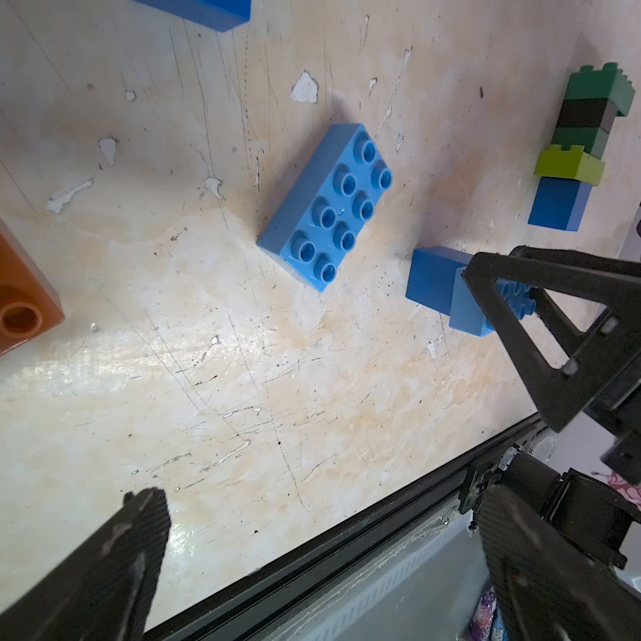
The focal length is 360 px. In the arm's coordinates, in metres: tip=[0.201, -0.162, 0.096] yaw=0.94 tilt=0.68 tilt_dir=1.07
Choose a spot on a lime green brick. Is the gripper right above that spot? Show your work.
Lime green brick: at (573, 165)
Where the gripper would land: (196, 369)
Offset right in the picture ≈ 0.303 m
Offset up in the picture ≈ 0.072 m
Picture right, in the arm's axes = (cos(yaw), sin(yaw)) = (cos(0.94), sin(0.94)) = (0.590, 0.808)
Picture up, in the arm's axes = (-sin(yaw), cos(yaw)) = (-0.808, 0.590)
Move = offset right * picture right + offset up * picture up = 0.303 * (0.590, 0.808) + 0.072 * (-0.808, 0.590) = (0.121, 0.287) m
New position = tip + move = (0.201, -0.162) + (0.121, 0.287) = (0.322, 0.125) m
Length of the move = sqrt(0.121^2 + 0.287^2) = 0.311 m
Lined up (within 0.02 m)? 0.311 >= 0.02, so no
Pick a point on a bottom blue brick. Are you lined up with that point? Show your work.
Bottom blue brick: at (559, 205)
Where the gripper would land: (196, 369)
Offset right in the picture ≈ 0.314 m
Offset up in the picture ≈ 0.041 m
Picture right, in the arm's axes = (cos(yaw), sin(yaw)) = (cos(0.94), sin(0.94)) = (0.590, 0.808)
Picture up, in the arm's axes = (-sin(yaw), cos(yaw)) = (-0.808, 0.590)
Move = offset right * picture right + offset up * picture up = 0.314 * (0.590, 0.808) + 0.041 * (-0.808, 0.590) = (0.152, 0.278) m
New position = tip + move = (0.201, -0.162) + (0.152, 0.278) = (0.353, 0.116) m
Length of the move = sqrt(0.152^2 + 0.278^2) = 0.317 m
Lined up (within 0.02 m)? 0.317 >= 0.02, so no
